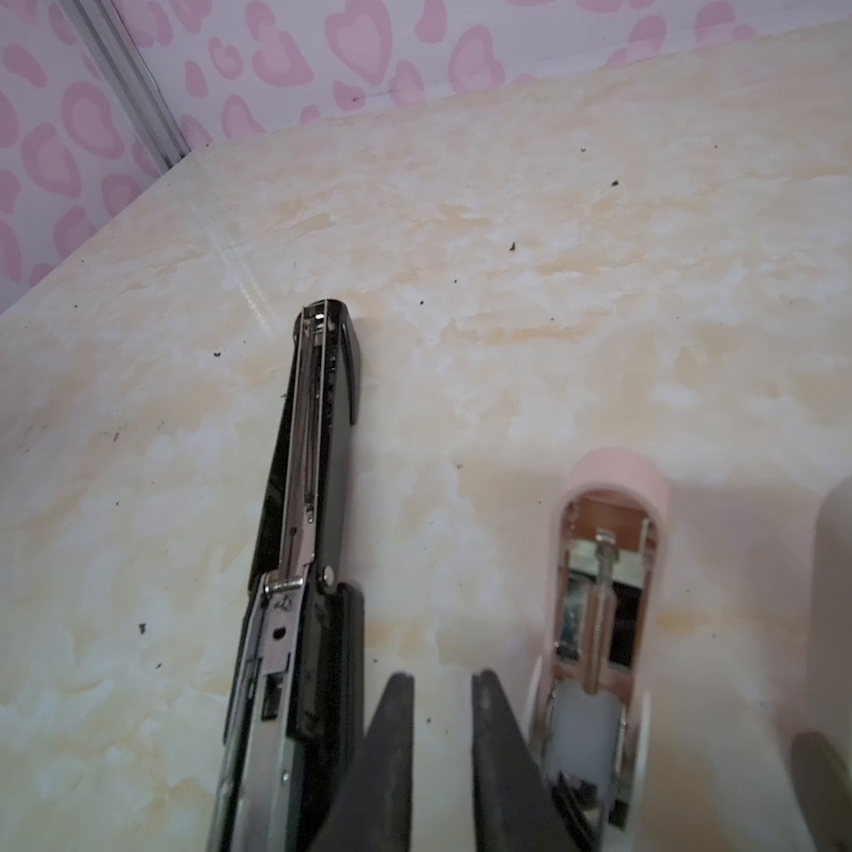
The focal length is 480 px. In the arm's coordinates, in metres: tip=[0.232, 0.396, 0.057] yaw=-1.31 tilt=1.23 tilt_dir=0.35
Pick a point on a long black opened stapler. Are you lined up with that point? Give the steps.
Long black opened stapler: pixel (309, 473)
Spot straight below the gripper: (482, 754)
Offset right in the picture ~ -0.052 m
Offset up in the picture ~ 0.080 m
Picture right, in the arm's axes = (cos(yaw), sin(yaw)) = (cos(-1.31), sin(-1.31)) = (0.258, -0.966)
Picture up, in the arm's axes = (-sin(yaw), cos(yaw)) = (0.966, 0.258)
Move = offset right * picture right + offset up * picture up = -0.052 * (0.258, -0.966) + 0.080 * (0.966, 0.258) = (0.064, 0.071) m
Target = tip + move = (0.232, 0.396) + (0.064, 0.071) = (0.296, 0.467) m
Length of the move = sqrt(0.064**2 + 0.071**2) = 0.096 m
Lined up (within 0.02 m)? 0.096 >= 0.02, so no
